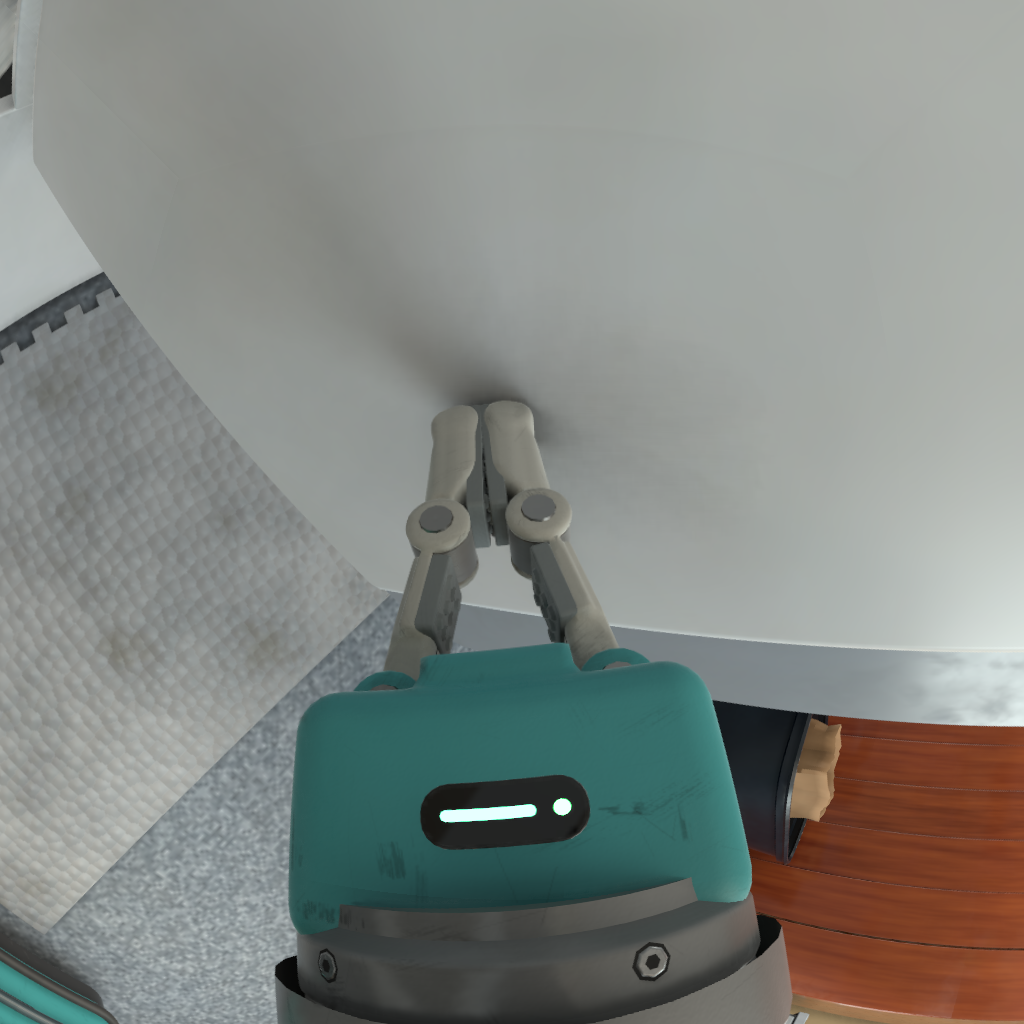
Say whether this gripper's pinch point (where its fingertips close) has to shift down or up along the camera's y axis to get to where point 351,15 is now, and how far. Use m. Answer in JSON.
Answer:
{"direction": "up", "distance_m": 0.081}

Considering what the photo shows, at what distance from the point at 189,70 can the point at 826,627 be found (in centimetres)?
24.1

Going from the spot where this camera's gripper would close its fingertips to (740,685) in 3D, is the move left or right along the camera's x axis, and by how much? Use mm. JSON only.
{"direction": "right", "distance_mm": 132}

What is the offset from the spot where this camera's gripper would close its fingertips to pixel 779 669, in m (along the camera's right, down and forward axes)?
(0.137, 0.091, 0.090)

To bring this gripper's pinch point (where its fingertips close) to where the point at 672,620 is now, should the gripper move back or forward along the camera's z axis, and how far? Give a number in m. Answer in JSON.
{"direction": "forward", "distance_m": 0.042}

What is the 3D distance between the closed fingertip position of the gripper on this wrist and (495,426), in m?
0.009

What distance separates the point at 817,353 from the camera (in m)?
0.072

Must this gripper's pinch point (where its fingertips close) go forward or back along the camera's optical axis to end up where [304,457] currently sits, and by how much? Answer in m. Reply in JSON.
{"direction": "forward", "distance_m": 0.094}

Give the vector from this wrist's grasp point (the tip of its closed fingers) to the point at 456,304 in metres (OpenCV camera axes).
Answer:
(-0.006, -0.033, -0.014)

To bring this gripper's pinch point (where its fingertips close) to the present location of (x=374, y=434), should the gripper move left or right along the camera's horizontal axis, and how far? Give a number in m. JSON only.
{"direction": "left", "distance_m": 0.042}

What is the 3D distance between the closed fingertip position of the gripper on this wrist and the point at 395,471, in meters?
0.070

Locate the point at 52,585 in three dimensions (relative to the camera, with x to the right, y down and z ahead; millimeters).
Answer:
(-554, 89, 408)

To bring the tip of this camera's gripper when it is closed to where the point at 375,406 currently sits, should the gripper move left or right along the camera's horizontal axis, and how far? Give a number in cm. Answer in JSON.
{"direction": "left", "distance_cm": 3.8}

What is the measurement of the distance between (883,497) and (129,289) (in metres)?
0.311

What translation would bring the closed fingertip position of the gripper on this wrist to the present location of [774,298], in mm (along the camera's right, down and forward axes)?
(51, -22, -50)

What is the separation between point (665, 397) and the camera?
0.320 feet

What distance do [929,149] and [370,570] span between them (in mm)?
301

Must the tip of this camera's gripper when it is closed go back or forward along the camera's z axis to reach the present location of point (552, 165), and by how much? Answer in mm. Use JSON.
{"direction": "back", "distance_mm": 49}

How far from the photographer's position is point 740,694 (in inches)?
9.72

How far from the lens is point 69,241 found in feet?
1.036
